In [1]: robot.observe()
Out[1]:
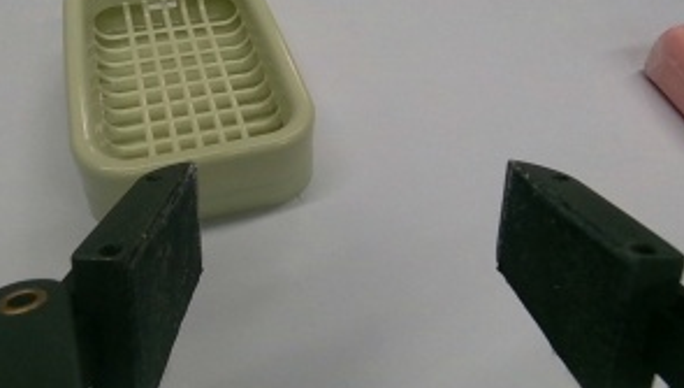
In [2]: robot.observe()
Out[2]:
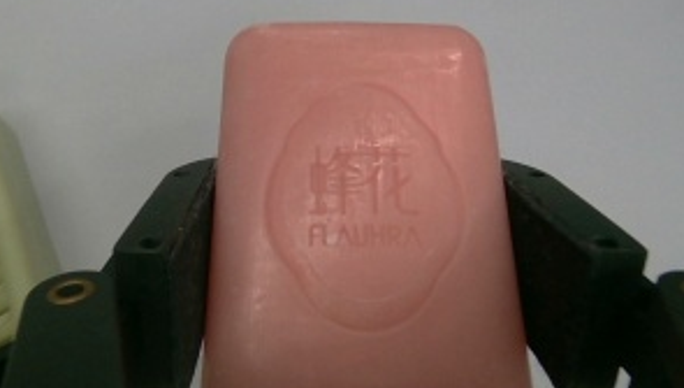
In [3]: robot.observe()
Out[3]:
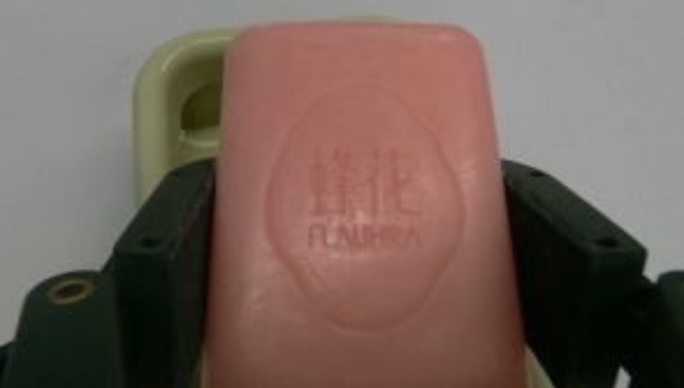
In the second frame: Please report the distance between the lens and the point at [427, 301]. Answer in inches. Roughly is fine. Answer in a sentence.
The camera is separated from the point at [427, 301] by 3 in.
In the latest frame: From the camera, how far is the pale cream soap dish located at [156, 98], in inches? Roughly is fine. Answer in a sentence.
Looking through the camera, the pale cream soap dish located at [156, 98] is about 5 in away.
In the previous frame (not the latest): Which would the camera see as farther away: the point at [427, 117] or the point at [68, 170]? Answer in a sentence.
Of the two, the point at [427, 117] and the point at [68, 170], the farther is the point at [68, 170].
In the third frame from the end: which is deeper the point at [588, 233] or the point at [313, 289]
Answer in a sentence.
Of the point at [588, 233] and the point at [313, 289], the more distant from the viewpoint is the point at [313, 289].
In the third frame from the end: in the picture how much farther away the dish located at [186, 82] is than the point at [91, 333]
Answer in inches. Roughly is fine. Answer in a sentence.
Taking the point at [91, 333] as the reference, the dish located at [186, 82] is farther away by 5 in.
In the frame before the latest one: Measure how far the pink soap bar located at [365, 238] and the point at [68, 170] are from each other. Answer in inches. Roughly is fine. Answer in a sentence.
The straight-line distance between the pink soap bar located at [365, 238] and the point at [68, 170] is 6 in.
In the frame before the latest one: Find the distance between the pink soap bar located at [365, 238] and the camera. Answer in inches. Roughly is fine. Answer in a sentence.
In camera coordinates, the pink soap bar located at [365, 238] has a depth of 3 in.
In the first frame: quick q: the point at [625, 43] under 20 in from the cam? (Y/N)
Y
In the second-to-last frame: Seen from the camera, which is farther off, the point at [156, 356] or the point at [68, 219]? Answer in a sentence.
When the point at [156, 356] and the point at [68, 219] are compared by camera distance, the farther is the point at [68, 219].
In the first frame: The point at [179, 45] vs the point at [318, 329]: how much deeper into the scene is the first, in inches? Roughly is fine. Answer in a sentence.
Subtracting the depth of the point at [318, 329] from that of the point at [179, 45] gives 2 in.
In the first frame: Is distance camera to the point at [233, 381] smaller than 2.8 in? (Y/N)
N
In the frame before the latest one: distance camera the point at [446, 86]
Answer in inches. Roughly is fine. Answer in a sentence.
The point at [446, 86] appears at a camera distance of 3 in.
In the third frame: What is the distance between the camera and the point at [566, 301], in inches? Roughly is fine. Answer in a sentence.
The camera is separated from the point at [566, 301] by 3 in.
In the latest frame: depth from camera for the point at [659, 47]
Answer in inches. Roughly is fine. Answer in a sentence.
The point at [659, 47] sits 8 in from the camera.
